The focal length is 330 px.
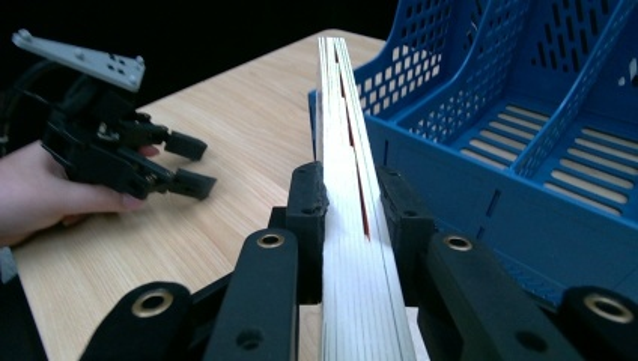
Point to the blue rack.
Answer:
(527, 142)

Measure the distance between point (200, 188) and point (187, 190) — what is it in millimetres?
12

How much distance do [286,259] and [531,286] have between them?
0.729 ft

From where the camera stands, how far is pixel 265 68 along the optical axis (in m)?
0.551

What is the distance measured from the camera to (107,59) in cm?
25.3

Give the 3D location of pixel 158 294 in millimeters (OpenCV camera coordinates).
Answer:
(-30, 21, 60)

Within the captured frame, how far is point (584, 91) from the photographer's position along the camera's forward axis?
11.77 inches

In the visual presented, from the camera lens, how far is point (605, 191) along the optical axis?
29.3 centimetres

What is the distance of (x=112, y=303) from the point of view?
0.812ft

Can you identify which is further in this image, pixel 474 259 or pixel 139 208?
pixel 139 208

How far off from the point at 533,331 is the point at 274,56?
606mm

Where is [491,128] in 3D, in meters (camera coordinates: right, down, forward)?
(0.197, -0.059, 0.370)

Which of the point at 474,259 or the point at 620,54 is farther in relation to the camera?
the point at 620,54

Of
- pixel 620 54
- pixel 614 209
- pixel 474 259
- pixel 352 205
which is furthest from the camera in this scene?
pixel 620 54

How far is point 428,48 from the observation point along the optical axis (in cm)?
39.6

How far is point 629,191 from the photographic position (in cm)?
29.0

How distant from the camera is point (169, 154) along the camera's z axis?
0.386m

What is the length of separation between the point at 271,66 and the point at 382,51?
0.275m
